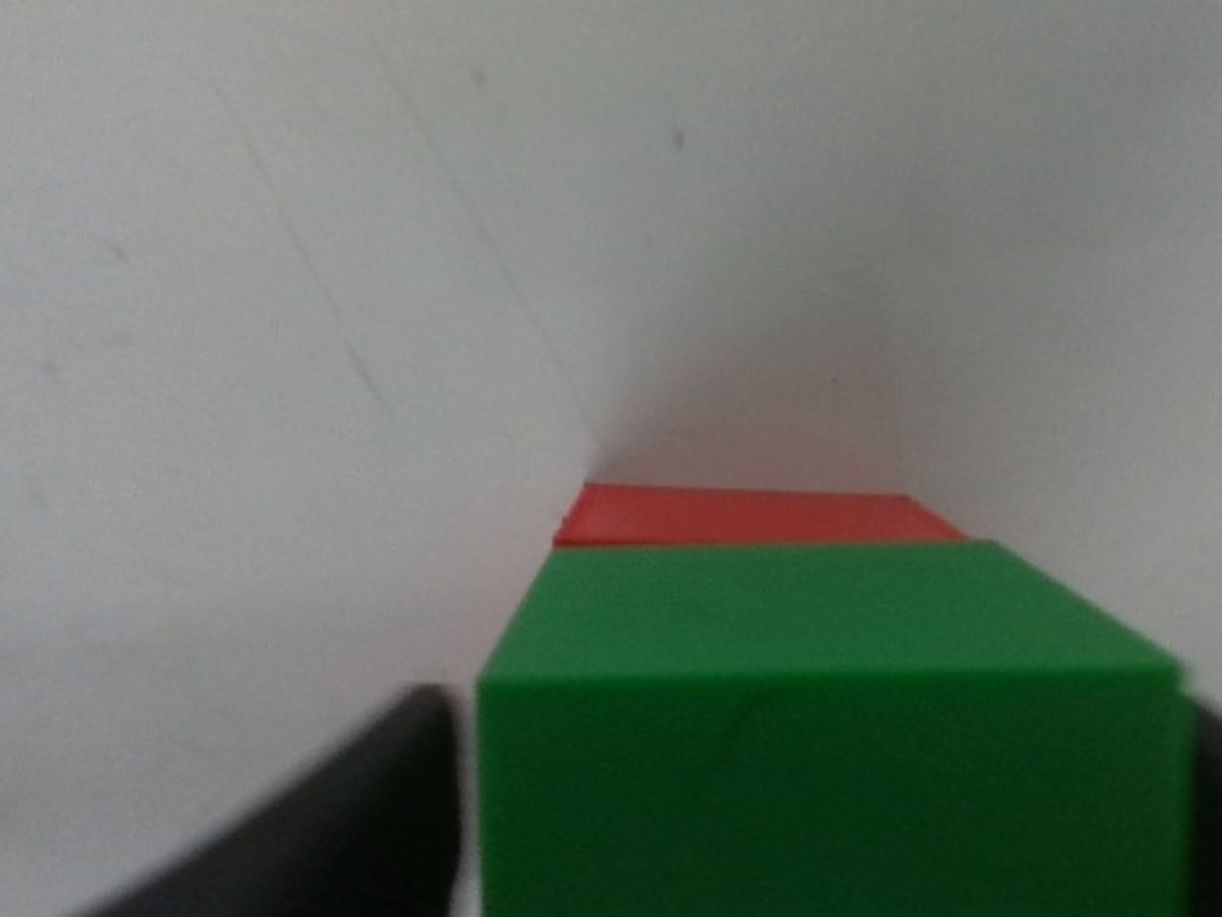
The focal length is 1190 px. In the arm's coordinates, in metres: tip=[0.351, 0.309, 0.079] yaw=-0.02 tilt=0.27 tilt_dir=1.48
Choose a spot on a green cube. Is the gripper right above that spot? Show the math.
Green cube: at (837, 744)
Spot straight below the gripper: (789, 787)
Offset right in the image ≈ 0.001 m
Offset up in the image ≈ 0.014 m
Image right, in the arm's axes = (cos(yaw), sin(yaw)) = (cos(-0.02), sin(-0.02)) = (1.000, -0.020)
Image up, in the arm's axes = (-sin(yaw), cos(yaw)) = (0.020, 1.000)
Move = offset right × image right + offset up × image up = 0.001 × (1.000, -0.020) + 0.014 × (0.020, 1.000) = (0.001, 0.014) m
Goal = tip + move = (0.351, 0.309) + (0.001, 0.014) = (0.352, 0.323) m
Length of the move = √(0.001² + 0.014²) = 0.014 m
Lined up (within 0.02 m)? 0.014 < 0.02, so yes
